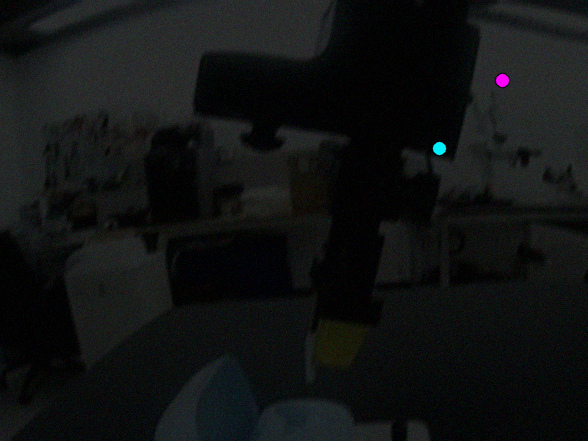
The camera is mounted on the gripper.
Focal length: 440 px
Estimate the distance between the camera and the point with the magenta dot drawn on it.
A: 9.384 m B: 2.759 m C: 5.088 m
B
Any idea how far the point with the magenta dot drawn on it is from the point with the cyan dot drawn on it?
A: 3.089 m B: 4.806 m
A
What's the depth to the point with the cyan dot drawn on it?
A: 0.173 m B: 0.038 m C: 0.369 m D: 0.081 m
A
